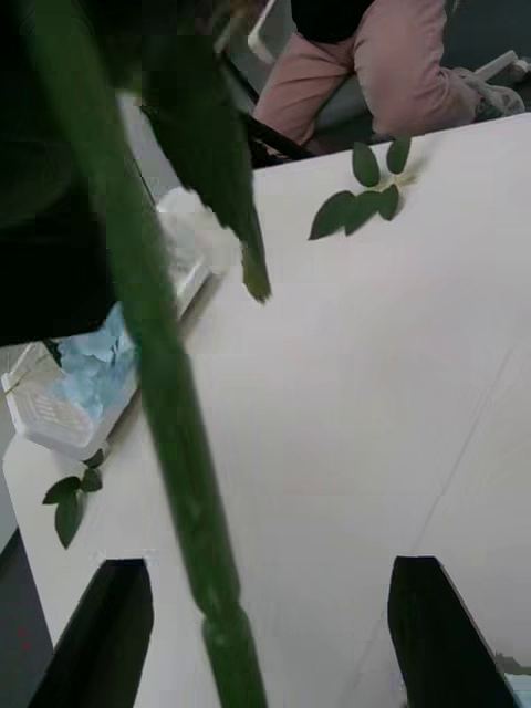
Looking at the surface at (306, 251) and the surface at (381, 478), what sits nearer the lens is the surface at (381, 478).
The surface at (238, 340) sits twenty-one inches from the camera.
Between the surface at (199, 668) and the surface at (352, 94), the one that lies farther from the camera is the surface at (352, 94).
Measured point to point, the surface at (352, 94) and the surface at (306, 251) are forty-one inches apart.
